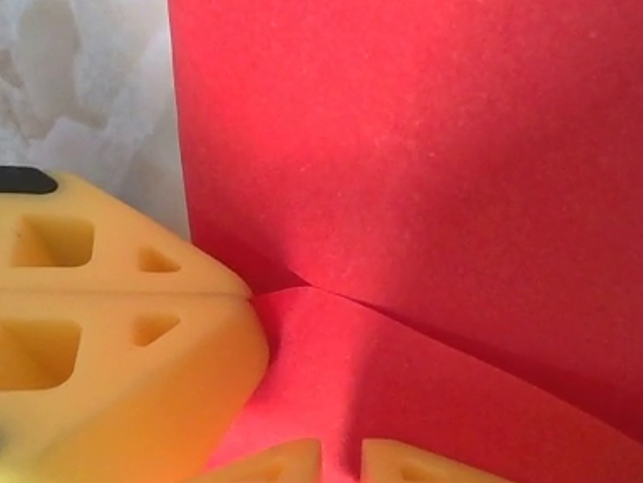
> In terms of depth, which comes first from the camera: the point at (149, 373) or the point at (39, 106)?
the point at (149, 373)
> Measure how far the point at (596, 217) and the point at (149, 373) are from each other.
approximately 5.2 centimetres
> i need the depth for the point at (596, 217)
approximately 6.2 centimetres
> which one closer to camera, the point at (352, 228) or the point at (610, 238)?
the point at (610, 238)
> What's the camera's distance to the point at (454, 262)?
approximately 7.3 centimetres
